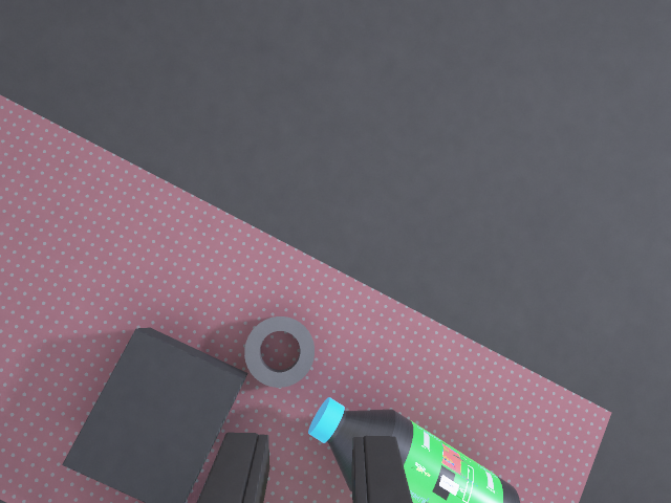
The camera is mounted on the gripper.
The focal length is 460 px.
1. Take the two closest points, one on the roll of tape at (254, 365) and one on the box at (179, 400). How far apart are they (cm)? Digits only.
0.4
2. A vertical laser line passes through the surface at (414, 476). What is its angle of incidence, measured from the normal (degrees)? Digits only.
7
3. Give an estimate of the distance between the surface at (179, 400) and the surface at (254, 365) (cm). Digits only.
5.9
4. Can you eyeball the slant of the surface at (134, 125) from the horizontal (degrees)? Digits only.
0
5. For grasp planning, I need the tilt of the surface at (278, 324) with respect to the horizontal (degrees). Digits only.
0
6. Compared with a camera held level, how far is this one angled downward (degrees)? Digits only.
80
